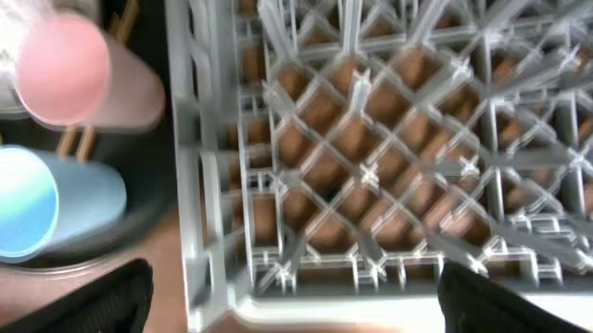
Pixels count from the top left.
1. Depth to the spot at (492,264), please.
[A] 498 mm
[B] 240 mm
B
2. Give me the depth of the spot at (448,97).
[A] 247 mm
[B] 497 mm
A
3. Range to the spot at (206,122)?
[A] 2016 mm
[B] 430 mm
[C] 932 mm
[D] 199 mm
D
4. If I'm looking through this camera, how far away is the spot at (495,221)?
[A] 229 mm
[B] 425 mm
A
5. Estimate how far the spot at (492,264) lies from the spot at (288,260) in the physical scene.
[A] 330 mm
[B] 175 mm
B
